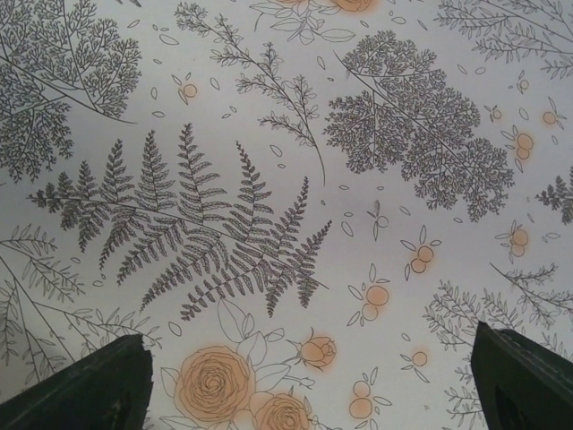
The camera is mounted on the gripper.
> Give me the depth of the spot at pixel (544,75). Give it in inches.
The spot at pixel (544,75) sits about 9.2 in away.
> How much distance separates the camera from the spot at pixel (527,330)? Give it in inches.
Roughly 8.5 in from the viewpoint.
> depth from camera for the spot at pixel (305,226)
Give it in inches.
It's 8.4 in away.
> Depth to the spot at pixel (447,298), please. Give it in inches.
I'd estimate 8.5 in.
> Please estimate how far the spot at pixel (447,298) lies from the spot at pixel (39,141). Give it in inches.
About 9.4 in.
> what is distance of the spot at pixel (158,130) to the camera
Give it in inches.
The spot at pixel (158,130) sits about 8.5 in away.
